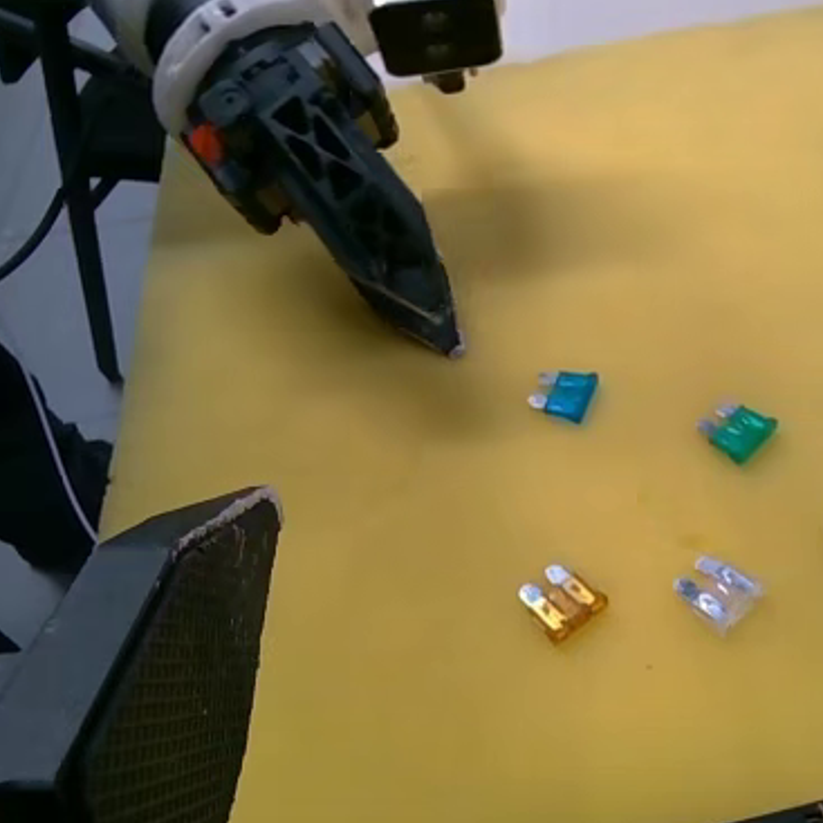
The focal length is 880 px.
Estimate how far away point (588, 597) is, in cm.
23.3
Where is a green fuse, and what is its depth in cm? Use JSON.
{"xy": [741, 429], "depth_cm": 26.3}
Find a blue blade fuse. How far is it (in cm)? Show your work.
Position in the image: (725, 595)
Endpoints: (695, 565), (743, 613)
Size in pixels = √((743 - 695)² + (613 - 565)²) = 68 px
Real size ≈ 1.8 cm
Distance = focal length · real size / size in pixels = 880 · 1.8 / 68 = 23.3 cm
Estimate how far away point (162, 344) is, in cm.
31.8
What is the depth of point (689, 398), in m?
0.28
